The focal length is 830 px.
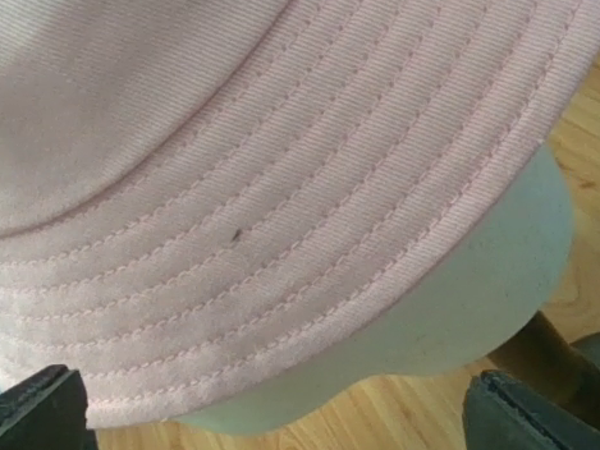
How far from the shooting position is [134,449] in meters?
0.69

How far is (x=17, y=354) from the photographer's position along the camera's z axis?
19.6cm

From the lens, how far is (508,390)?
0.13 m

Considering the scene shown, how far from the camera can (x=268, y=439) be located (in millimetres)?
601

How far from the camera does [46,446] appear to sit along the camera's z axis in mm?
125
